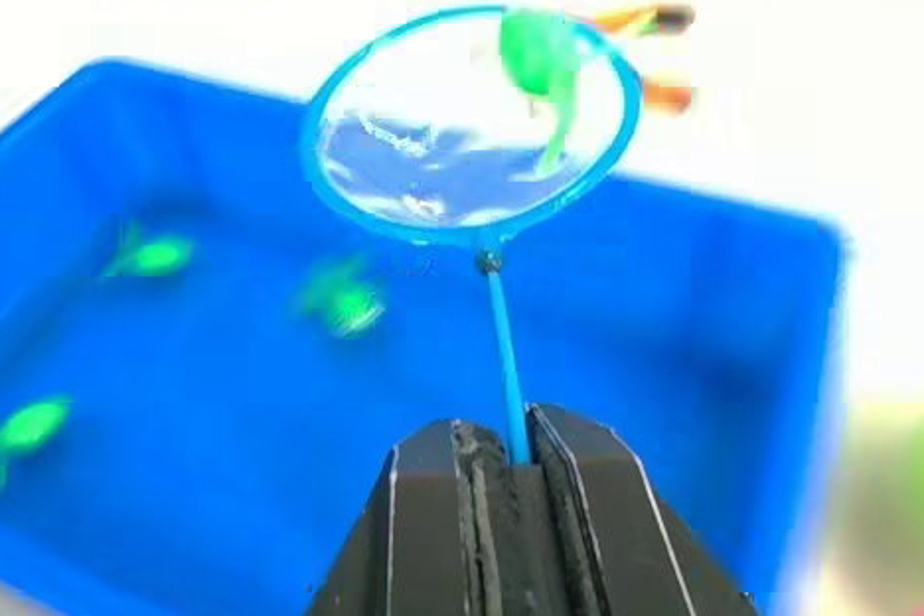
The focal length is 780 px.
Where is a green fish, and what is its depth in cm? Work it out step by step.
Pixel: (158, 257)
Edge pixels: (119, 249), (192, 249)
Size in the image = 192 − 119 = 73 px
Actual size ≈ 3.1 cm
Distance from the camera = focal length × actual size ÷ size in the image = 780 × 3.1 ÷ 73 = 33.1 cm
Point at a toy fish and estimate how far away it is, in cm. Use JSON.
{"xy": [541, 60], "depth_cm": 18.1}
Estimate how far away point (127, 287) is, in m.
0.315
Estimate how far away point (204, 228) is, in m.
0.331
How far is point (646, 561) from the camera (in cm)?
6.2
